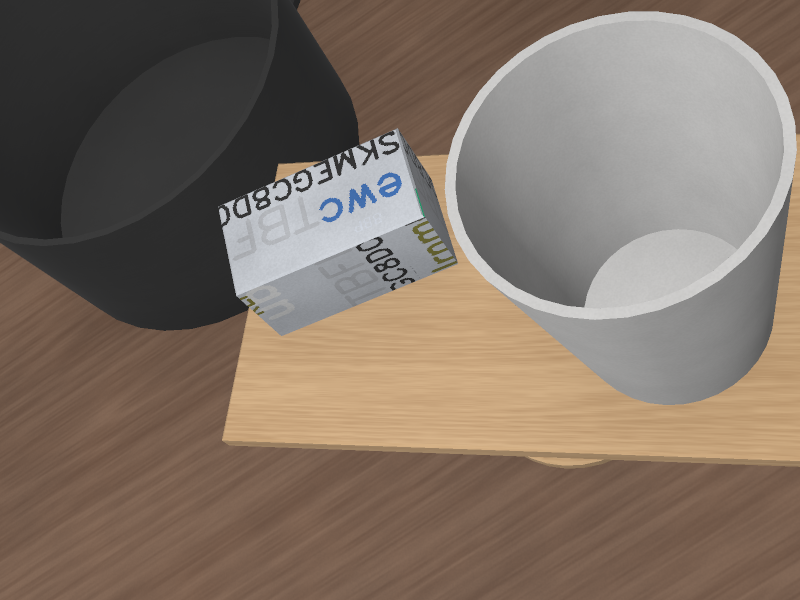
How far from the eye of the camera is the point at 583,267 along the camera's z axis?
1.341ft

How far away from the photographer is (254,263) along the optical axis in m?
0.425

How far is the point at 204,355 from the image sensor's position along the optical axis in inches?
22.19

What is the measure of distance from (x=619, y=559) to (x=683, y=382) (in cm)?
11.9

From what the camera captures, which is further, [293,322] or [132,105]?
[132,105]

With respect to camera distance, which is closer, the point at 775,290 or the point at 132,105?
the point at 775,290

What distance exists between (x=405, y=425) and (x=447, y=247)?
6.4cm

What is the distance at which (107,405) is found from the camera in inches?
22.48

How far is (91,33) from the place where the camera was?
2.011ft

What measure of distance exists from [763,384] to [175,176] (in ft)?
1.079

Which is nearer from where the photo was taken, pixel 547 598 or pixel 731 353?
pixel 731 353

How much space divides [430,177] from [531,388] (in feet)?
0.314

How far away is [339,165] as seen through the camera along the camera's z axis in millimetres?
430

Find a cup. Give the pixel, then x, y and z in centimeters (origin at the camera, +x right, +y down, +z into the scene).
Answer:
(633,198), at (7.6, -3.3, 40.0)

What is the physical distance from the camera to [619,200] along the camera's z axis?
1.309 ft

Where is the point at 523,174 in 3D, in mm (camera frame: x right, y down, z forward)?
(37, -37, 366)

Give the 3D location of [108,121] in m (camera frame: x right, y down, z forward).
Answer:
(-0.151, -0.093, 0.640)

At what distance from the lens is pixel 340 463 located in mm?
517
